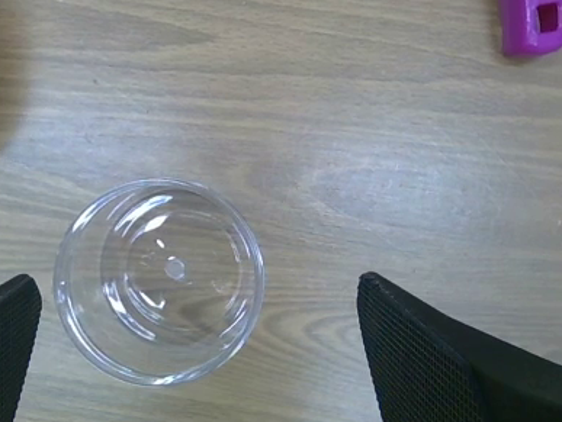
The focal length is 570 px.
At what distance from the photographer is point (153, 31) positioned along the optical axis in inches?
11.02

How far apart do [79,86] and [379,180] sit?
15.7cm

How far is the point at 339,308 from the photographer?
0.283 meters

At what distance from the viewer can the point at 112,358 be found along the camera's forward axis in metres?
0.276

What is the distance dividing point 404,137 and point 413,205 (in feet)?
0.110

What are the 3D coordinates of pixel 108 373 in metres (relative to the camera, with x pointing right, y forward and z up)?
(-0.086, 0.275, -0.081)

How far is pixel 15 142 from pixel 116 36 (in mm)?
74

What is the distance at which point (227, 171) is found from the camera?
28.1 cm

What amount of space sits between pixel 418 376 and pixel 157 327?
192 millimetres

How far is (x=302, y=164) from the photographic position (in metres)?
0.283

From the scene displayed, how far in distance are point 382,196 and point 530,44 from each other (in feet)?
0.308

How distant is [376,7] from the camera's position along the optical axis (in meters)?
0.286

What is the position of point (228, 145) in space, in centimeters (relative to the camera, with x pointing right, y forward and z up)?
(-2.6, 28.1, 3.2)

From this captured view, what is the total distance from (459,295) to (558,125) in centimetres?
9.5

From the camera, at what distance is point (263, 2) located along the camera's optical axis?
11.14 inches

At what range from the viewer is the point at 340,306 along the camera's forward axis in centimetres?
28.3

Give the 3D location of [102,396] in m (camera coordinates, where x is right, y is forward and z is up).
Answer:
(-0.089, 0.276, -0.093)

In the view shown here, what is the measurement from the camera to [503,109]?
28.9 cm
